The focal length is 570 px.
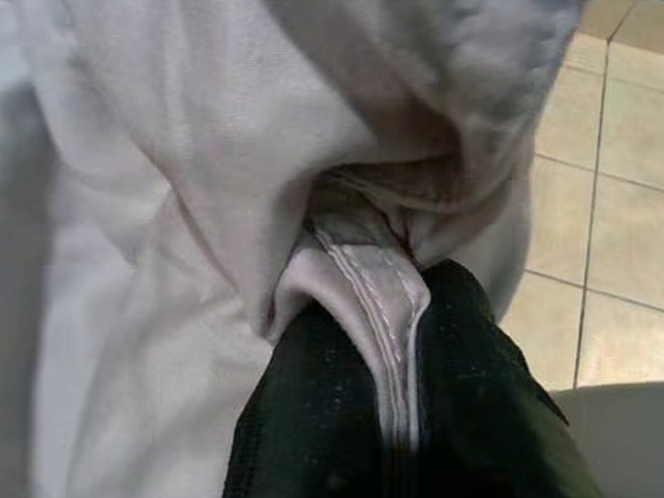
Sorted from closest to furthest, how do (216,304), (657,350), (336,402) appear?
(336,402), (216,304), (657,350)

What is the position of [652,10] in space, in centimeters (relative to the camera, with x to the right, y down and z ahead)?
(54.7, -40.8, 94.9)

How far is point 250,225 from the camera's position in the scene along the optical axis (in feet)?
0.240

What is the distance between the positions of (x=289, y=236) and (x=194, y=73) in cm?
2.4

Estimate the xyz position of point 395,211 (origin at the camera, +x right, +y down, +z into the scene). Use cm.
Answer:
(0.8, -0.5, 7.3)

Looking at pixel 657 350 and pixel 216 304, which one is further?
pixel 657 350

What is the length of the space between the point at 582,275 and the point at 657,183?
0.224 metres

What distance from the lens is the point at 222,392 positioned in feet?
0.355

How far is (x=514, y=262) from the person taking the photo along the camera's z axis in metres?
0.109

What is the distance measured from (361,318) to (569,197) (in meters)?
0.894

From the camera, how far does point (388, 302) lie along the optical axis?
6.7cm

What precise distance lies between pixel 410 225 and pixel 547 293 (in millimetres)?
794

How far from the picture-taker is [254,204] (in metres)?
0.072

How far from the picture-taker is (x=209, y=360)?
4.40 inches

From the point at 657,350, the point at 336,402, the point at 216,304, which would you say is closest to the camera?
the point at 336,402

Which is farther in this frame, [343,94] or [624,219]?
[624,219]

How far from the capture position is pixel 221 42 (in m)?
0.065

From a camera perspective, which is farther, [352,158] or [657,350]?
[657,350]

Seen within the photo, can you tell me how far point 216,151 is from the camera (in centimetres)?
7.2

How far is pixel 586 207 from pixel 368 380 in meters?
0.901

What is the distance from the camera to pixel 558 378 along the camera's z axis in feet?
2.486

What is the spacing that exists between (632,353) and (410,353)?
84.5 cm

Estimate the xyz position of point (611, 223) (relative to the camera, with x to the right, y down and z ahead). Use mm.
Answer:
(430, -38, 860)
